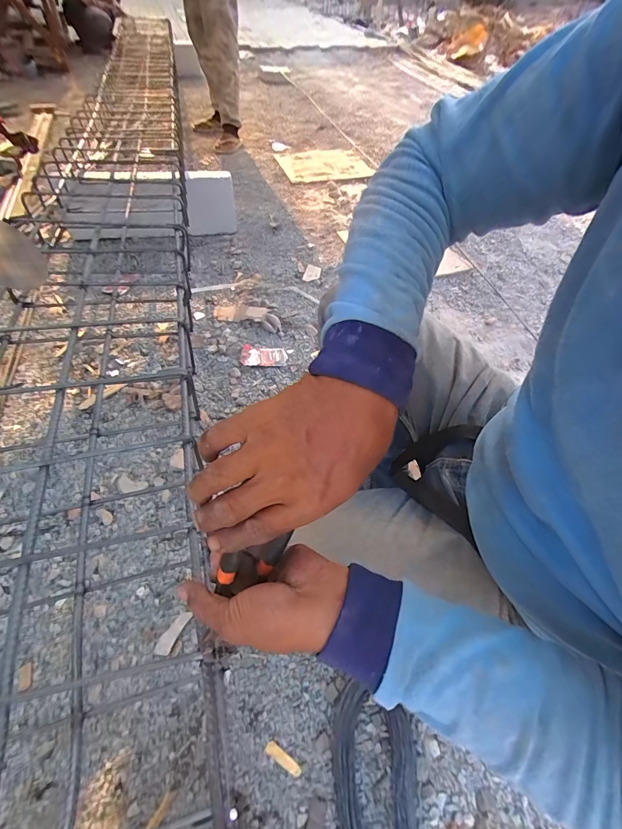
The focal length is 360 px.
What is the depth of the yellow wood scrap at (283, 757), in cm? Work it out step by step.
Opposite edges: (266, 744), (300, 775)
Physical size ≈ 6.5 cm
Size in pixels = √((300 - 266)² + (775 - 744)²) = 46 px
Depth = focal length · physical size / size in pixels = 360 · 6.5 / 46 = 50.9 cm
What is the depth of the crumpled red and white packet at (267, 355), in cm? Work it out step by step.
Opposite edges: (241, 354), (288, 359)
Physical size ≈ 13.2 cm
Size in pixels = √((288 - 241)² + (359 - 354)²) = 47 px
Depth = focal length · physical size / size in pixels = 360 · 13.2 / 47 = 101.1 cm
